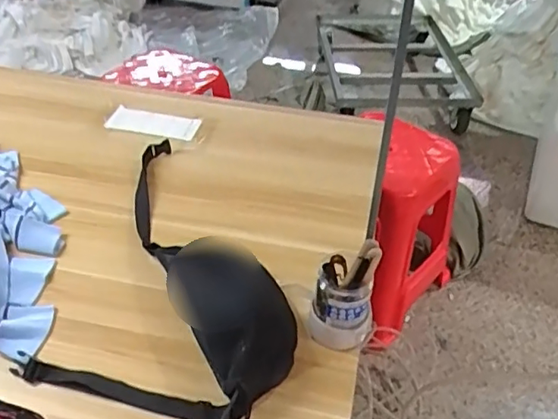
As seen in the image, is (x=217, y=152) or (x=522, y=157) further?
(x=522, y=157)

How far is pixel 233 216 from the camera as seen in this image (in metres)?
0.99

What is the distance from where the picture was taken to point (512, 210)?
2216mm

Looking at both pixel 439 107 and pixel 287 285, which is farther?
pixel 439 107

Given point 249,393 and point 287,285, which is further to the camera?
point 287,285

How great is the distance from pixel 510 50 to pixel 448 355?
145.5 centimetres

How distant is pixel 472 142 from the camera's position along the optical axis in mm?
2311

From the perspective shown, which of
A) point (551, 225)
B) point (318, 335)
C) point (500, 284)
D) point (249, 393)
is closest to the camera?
point (249, 393)

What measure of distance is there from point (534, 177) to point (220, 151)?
4.591ft

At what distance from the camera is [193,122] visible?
117.4cm

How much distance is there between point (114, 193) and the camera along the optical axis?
40.00 inches

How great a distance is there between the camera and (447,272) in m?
1.80

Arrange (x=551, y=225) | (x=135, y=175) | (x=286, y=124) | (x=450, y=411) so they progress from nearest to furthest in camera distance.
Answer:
(x=135, y=175) < (x=286, y=124) < (x=450, y=411) < (x=551, y=225)

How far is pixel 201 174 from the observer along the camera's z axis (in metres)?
1.02

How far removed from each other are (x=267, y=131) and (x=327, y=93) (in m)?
1.45

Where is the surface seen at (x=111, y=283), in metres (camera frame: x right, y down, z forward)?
(-0.252, 0.111, 0.855)

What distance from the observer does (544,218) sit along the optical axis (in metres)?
2.07

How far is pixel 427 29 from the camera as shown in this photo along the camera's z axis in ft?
8.68

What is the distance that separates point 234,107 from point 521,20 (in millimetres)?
1688

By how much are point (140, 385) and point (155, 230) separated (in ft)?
1.00

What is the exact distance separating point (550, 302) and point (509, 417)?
1.407ft

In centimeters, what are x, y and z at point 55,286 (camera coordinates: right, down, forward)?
(-33.3, 11.5, 84.6)

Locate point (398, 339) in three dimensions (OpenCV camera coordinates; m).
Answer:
(0.341, 0.371, 1.643)
